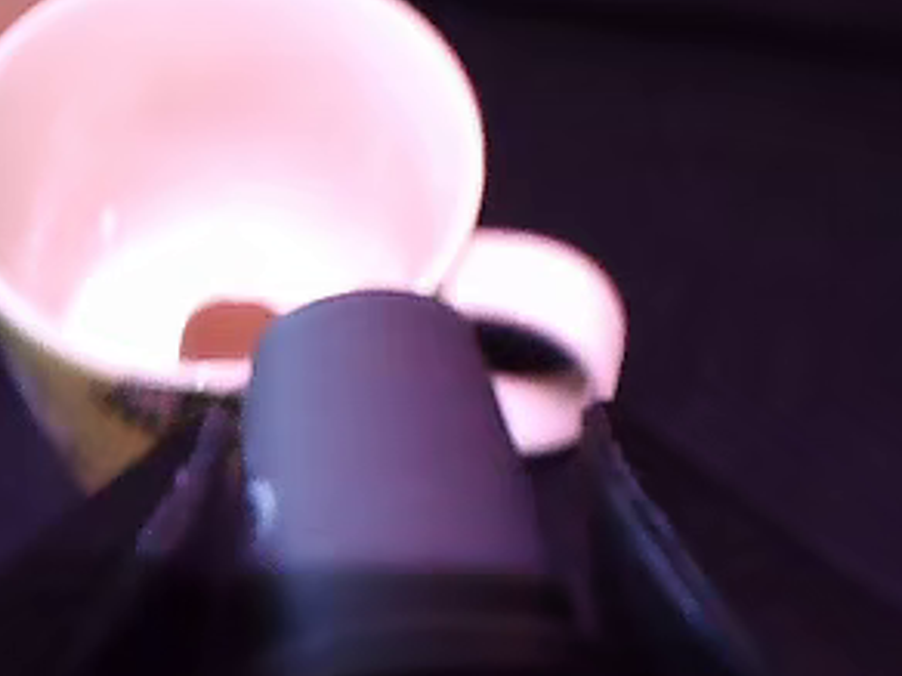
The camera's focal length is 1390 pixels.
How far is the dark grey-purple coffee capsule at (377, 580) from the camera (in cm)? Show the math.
Actual size ≈ 2.2 cm
Edge pixels: (242, 580), (557, 580)
Size in pixels = 557 - 242 = 315 px
Depth = focal length · actual size / size in pixels = 1390 · 2.2 / 315 = 9.7 cm
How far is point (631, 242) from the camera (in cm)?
29.0
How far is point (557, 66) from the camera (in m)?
0.315
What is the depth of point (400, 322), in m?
0.119
